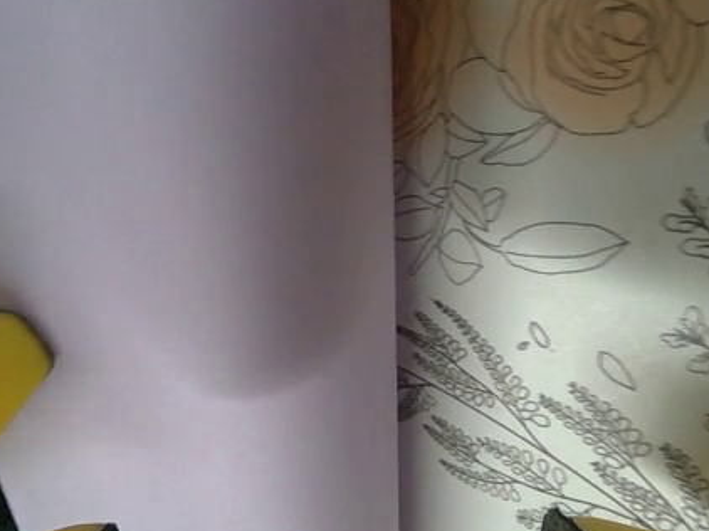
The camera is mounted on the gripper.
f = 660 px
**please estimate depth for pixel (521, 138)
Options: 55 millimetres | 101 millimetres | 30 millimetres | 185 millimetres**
101 millimetres

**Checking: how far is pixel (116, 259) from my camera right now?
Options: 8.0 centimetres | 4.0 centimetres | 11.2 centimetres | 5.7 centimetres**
11.2 centimetres

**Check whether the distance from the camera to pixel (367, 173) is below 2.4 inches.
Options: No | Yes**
No

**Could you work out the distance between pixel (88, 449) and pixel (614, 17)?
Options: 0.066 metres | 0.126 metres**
0.126 metres

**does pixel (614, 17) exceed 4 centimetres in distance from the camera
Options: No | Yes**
Yes

